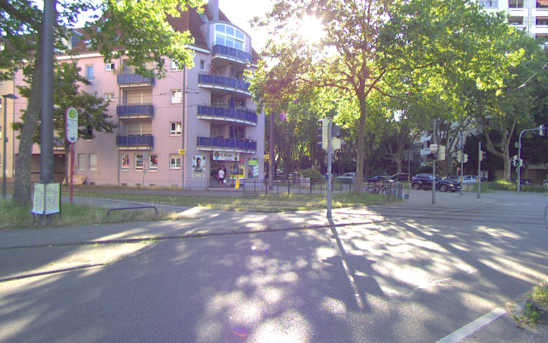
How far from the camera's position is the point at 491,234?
908 cm

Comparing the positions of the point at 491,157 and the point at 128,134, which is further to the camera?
the point at 491,157

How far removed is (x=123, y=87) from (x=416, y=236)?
102 ft

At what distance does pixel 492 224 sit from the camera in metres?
10.7

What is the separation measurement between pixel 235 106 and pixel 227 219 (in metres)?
23.1

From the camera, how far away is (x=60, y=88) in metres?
31.1

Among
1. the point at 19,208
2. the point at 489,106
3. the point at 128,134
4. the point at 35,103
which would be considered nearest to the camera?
the point at 19,208

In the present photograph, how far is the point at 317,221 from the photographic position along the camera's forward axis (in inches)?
417

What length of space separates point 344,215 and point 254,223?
368 cm

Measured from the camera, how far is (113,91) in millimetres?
32734

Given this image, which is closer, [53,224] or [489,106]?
[53,224]

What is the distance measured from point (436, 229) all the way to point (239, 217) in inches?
238

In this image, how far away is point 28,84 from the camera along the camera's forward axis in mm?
12336

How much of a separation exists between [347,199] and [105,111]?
23405mm

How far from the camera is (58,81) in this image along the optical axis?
29194 millimetres

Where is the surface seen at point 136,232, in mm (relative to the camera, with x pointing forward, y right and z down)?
(8597, -3387, 1450)

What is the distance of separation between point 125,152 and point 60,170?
14711 millimetres

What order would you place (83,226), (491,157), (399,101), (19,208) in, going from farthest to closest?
(491,157) → (399,101) → (19,208) → (83,226)

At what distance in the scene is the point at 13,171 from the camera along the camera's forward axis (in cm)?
1221

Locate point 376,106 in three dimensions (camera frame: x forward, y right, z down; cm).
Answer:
(2252, 665, -408)

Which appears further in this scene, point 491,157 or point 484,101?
point 491,157

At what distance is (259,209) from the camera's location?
558 inches

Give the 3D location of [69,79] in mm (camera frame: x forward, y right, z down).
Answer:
(30320, -17754, -7646)
